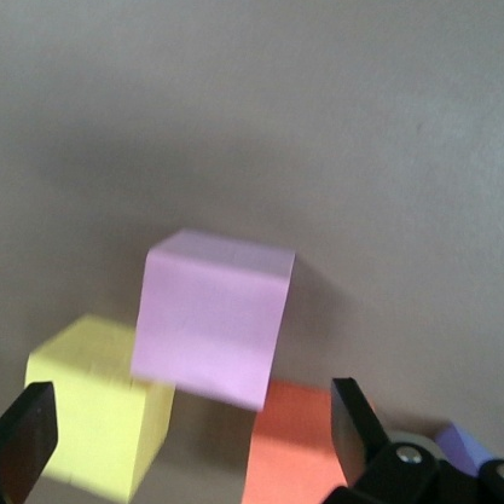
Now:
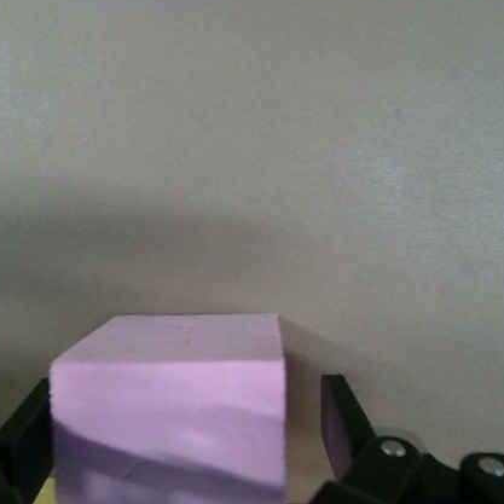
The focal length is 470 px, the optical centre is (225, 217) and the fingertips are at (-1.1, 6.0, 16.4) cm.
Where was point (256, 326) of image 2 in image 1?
[278, 259]
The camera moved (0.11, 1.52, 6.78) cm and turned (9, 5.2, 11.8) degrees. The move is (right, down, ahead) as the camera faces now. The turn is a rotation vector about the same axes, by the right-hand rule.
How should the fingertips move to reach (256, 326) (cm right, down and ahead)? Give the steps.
Same point in image 1: (278, 259)
Lens distortion: small
Without the rotation = (278, 259) rotated by (-9, -5.2, -11.8) degrees = (251, 326)
Disparity in x = 251 − 256 = -5 px, too small to triangulate
Depth by eye ≈ 16.3 cm
Right of the camera = (x − centre x) × depth / focal length = (256 − 225) × 16.3 / 470 = 1.1 cm
Down from the camera = (y − centre y) × depth / focal length = (326 − 217) × 16.3 / 470 = 3.8 cm
From the fingertips = (right, down, depth) − fingertips = (1.1, 3.8, 16.3) − (-1.1, 6.0, 16.4) = (2.2, -2.2, -0.1) cm
Would the fingertips close on that exact spot? no
